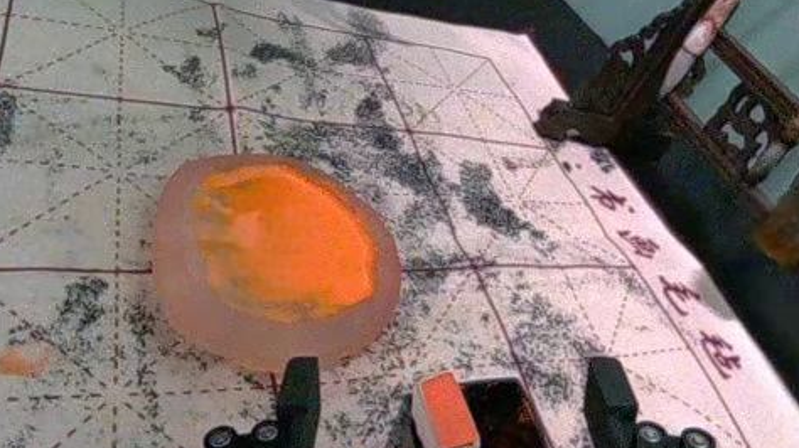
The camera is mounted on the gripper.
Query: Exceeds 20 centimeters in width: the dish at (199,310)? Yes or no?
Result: No
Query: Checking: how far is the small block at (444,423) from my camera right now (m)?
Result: Maybe 0.152 meters.
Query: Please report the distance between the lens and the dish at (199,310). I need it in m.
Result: Roughly 0.219 meters.
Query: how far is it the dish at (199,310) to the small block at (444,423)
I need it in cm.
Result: Estimated: 10.4 centimeters.
